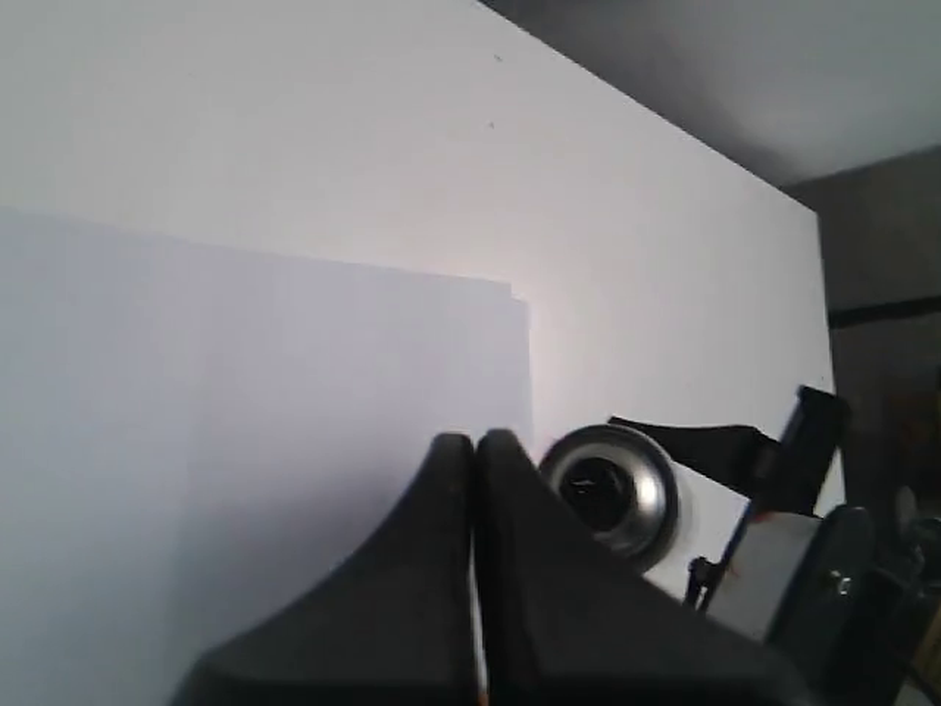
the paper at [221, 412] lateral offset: Left: 11 cm
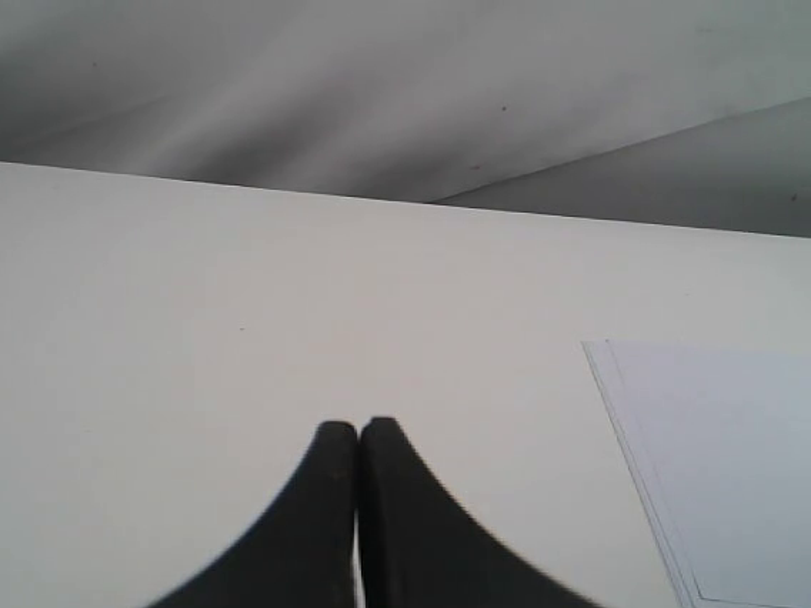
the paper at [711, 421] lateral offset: Right: 21 cm
